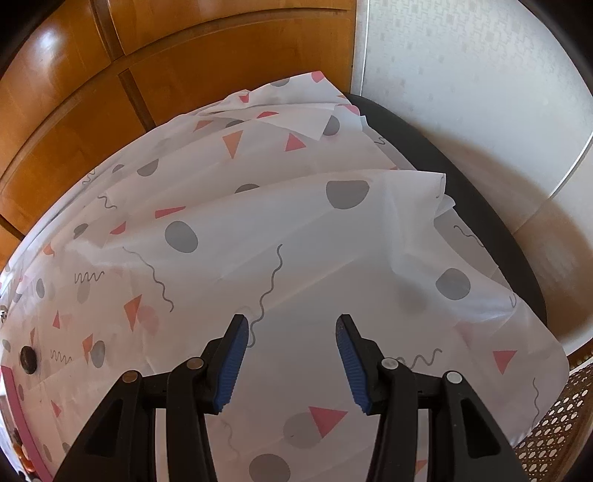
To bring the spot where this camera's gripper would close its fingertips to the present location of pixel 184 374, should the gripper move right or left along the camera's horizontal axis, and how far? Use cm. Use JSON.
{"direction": "left", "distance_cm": 3.9}

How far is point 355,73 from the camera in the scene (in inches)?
13.13

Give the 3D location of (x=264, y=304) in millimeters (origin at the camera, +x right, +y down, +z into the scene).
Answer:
(-21, 35, 170)

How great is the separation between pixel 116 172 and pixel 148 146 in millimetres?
64

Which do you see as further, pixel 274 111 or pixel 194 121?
pixel 194 121

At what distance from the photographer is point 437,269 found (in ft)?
0.467

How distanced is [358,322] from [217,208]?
0.136 m

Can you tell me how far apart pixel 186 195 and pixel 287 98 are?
17.9cm

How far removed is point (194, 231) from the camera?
0.549 ft

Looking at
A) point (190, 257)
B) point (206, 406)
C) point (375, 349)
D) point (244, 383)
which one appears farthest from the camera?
point (190, 257)

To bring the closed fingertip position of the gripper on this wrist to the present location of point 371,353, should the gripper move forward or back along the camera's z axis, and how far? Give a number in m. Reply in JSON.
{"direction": "back", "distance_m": 0.047}

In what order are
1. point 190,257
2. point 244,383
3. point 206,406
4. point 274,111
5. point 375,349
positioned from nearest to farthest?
point 206,406
point 375,349
point 244,383
point 190,257
point 274,111

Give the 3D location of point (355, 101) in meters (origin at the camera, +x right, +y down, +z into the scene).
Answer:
(0.110, -0.272, 0.314)

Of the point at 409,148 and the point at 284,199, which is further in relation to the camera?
the point at 409,148

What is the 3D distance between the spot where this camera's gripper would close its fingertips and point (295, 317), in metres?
0.037

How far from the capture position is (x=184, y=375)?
6.7 cm

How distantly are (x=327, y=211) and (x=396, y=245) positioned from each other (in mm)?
58

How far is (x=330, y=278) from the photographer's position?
0.176 m

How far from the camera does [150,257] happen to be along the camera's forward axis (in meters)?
0.185

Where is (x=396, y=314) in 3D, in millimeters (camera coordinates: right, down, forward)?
(81, 43, 161)

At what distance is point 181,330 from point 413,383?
0.169m

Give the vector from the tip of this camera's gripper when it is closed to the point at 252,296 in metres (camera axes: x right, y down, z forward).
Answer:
(-0.032, -0.007, 0.044)

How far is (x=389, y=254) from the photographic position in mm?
169

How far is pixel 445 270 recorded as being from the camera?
140mm

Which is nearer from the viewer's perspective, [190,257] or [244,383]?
[244,383]

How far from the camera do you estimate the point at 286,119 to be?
0.755 feet

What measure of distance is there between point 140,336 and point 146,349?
1.4cm
